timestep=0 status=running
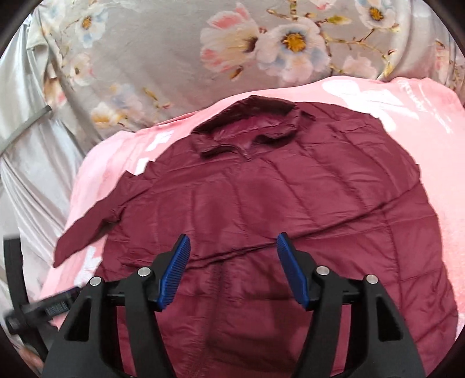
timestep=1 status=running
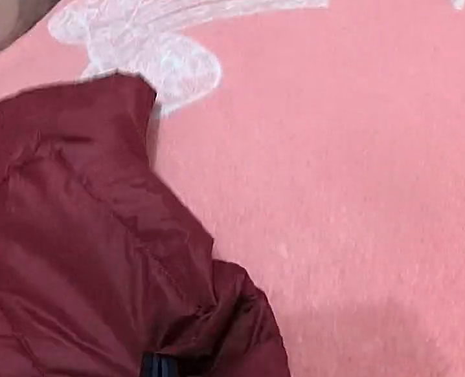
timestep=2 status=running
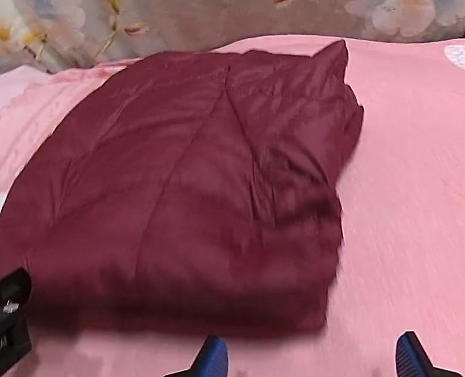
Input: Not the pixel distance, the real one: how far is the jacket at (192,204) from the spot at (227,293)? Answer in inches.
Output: 1.9
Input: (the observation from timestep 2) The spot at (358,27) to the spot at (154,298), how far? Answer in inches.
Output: 20.9
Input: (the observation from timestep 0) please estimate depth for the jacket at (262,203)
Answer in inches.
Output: 8.5
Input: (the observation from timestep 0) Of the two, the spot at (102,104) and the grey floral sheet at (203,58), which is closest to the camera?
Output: grey floral sheet at (203,58)
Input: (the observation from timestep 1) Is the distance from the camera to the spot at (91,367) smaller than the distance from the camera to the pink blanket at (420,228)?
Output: yes
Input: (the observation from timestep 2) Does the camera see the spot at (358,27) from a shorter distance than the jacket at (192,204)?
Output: no
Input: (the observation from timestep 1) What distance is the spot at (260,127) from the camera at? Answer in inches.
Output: 7.2
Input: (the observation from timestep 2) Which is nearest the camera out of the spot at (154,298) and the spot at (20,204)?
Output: spot at (154,298)
